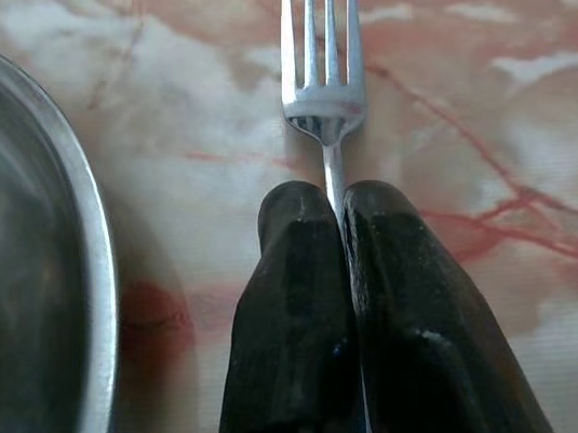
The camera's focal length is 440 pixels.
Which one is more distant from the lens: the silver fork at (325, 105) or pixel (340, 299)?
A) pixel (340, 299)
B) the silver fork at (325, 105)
B
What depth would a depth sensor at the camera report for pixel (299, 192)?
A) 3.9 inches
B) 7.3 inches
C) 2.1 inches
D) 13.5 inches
A
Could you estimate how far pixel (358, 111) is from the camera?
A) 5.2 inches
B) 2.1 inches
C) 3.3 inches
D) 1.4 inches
A
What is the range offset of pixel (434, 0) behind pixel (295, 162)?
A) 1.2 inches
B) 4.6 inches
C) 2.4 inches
A
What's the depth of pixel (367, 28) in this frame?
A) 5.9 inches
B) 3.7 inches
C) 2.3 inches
A
